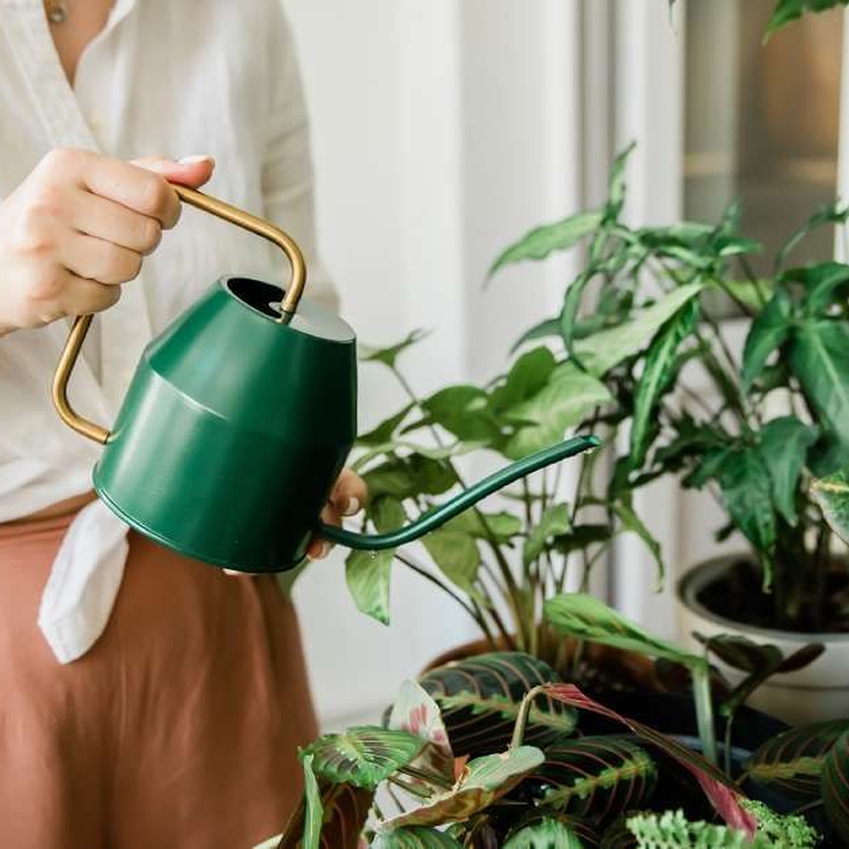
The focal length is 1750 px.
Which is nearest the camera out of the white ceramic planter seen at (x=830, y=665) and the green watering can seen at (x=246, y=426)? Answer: green watering can
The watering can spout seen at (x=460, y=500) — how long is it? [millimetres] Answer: 146
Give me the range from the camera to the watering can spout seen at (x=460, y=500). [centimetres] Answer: 91.5
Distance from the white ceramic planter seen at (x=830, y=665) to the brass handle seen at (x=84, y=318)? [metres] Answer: 0.712
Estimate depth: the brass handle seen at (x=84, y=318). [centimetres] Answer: 92.9
